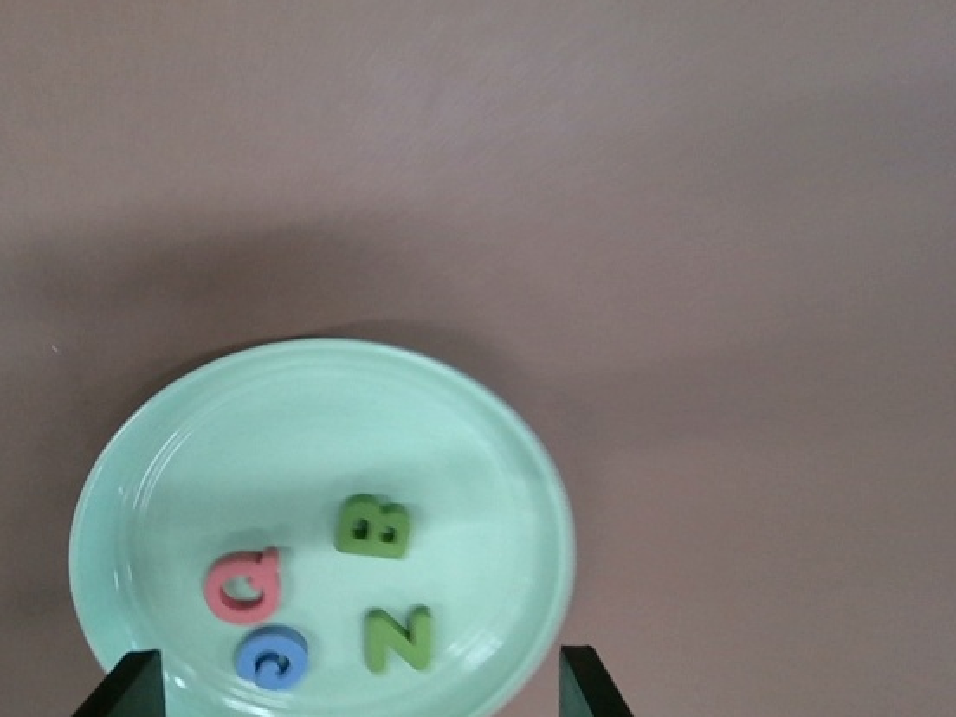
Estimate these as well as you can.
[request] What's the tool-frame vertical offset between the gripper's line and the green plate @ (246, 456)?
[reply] 3.1 centimeters up
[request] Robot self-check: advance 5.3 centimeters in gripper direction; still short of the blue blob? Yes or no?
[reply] yes
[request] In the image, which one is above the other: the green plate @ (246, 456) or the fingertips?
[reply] the green plate @ (246, 456)
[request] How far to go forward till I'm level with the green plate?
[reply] 11.1 centimeters
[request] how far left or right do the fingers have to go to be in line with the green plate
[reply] 5.2 centimeters left
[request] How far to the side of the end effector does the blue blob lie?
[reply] 4.7 centimeters left
